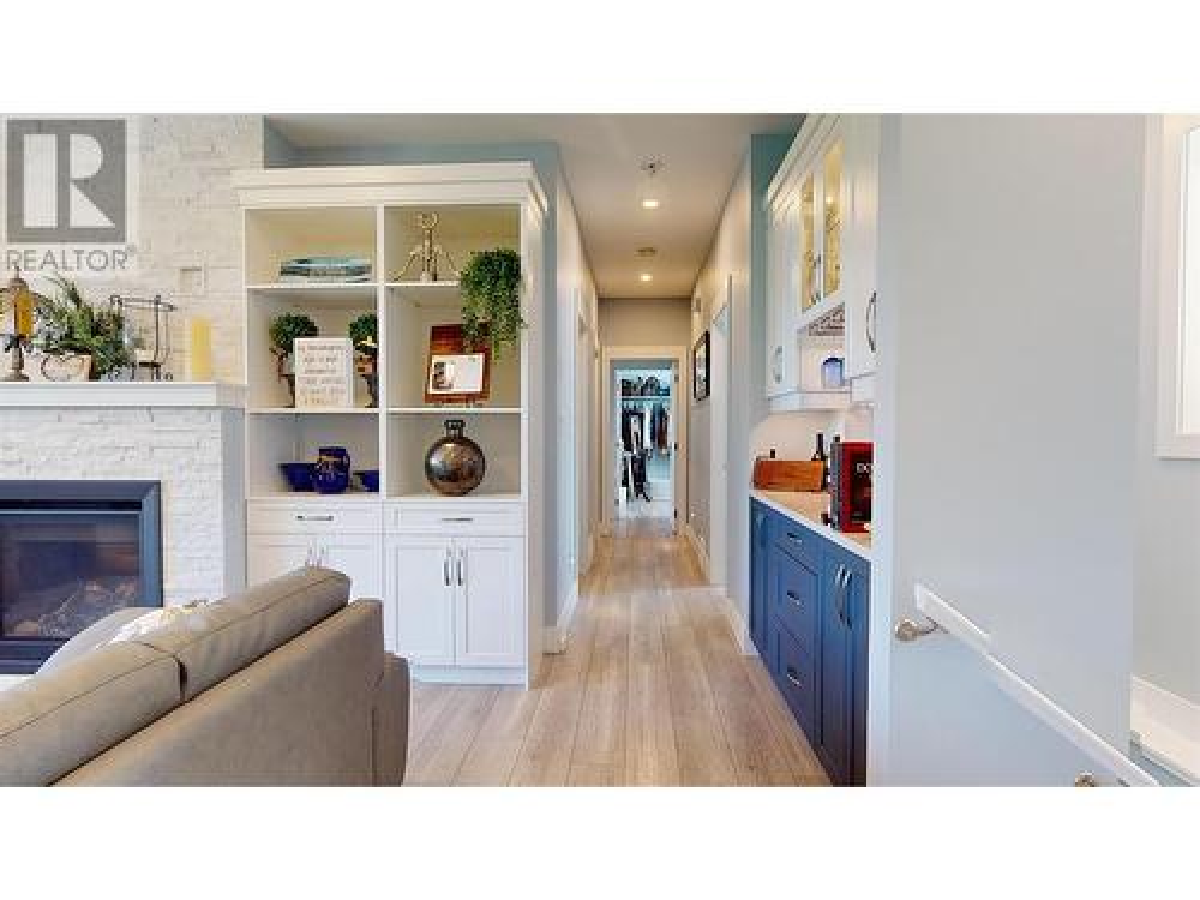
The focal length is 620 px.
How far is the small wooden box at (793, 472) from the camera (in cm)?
335.7
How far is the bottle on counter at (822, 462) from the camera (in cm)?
342.8
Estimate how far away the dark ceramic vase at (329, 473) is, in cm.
320.5
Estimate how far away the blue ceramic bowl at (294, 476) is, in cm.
328.1
